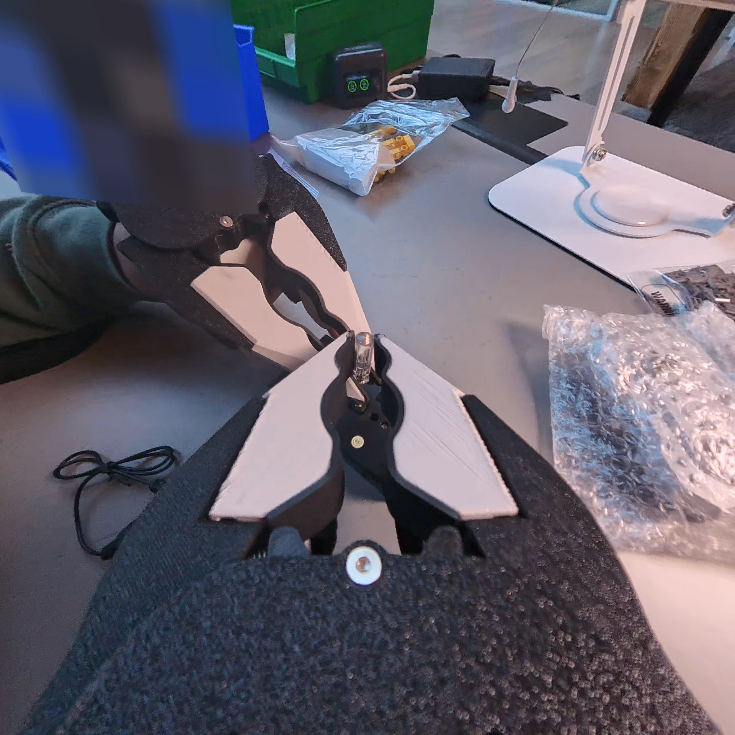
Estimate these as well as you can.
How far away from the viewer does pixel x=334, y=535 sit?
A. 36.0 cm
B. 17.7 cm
B.
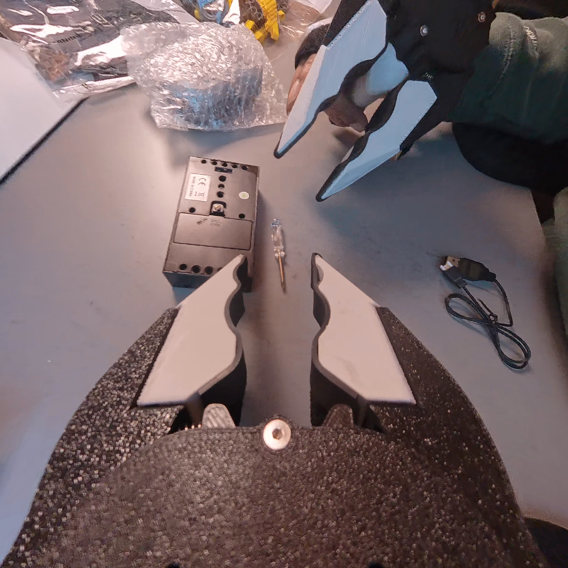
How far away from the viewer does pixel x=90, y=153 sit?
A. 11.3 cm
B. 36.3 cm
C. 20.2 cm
C.
